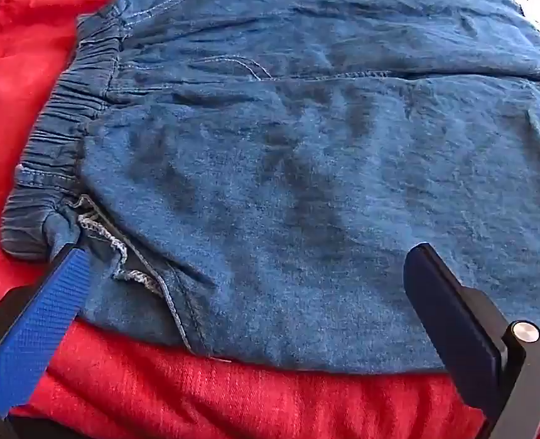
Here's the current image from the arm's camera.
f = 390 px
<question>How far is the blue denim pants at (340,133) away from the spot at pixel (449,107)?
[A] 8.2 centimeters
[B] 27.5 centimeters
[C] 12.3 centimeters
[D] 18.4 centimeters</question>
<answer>[A]</answer>
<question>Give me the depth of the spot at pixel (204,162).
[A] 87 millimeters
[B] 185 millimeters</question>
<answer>[B]</answer>
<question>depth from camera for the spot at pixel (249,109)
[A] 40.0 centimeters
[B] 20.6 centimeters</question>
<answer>[B]</answer>
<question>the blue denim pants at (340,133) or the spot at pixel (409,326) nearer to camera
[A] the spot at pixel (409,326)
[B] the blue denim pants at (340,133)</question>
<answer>[A]</answer>
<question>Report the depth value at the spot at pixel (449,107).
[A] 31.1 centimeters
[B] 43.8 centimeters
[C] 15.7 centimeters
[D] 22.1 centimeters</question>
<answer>[D]</answer>
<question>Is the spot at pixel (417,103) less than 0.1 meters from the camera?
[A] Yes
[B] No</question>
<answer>[B]</answer>
